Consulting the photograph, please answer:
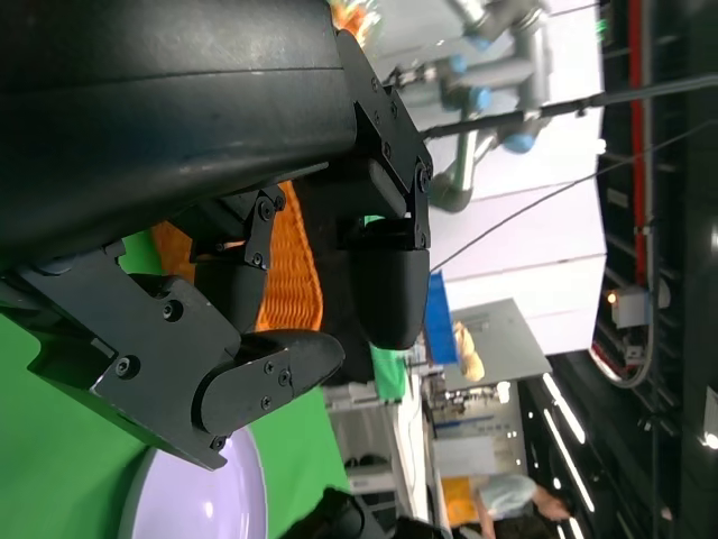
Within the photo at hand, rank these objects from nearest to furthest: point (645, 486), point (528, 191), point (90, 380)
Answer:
1. point (90, 380)
2. point (528, 191)
3. point (645, 486)

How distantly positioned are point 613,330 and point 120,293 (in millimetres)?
5855

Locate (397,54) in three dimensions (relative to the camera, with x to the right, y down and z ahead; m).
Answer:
(0.127, -0.893, 1.808)

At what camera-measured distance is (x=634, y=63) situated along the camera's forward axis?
4.092 meters

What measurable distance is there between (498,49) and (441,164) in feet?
1.678

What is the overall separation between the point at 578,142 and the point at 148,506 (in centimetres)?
219.6

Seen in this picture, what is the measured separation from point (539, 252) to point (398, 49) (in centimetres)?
117.5

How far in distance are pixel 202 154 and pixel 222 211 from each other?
71 millimetres

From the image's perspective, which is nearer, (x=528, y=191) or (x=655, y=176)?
(x=528, y=191)

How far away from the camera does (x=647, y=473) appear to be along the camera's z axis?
4686mm

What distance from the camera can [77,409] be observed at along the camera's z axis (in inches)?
10.63

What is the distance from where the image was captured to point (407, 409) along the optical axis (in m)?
1.474

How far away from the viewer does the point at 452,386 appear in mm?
1374

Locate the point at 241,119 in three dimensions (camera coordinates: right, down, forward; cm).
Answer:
(-1.8, -2.2, 6.4)

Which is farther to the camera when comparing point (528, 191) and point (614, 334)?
point (614, 334)

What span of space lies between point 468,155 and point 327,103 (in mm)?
1573

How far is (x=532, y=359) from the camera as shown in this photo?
1.496 metres

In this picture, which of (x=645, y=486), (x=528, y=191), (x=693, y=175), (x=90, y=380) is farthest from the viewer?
(x=645, y=486)

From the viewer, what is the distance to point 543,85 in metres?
1.738

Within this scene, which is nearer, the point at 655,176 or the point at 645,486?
the point at 655,176

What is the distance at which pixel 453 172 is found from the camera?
1622mm

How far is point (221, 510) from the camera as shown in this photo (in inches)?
15.14

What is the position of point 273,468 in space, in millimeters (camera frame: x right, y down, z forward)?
(-112, 235, 522)
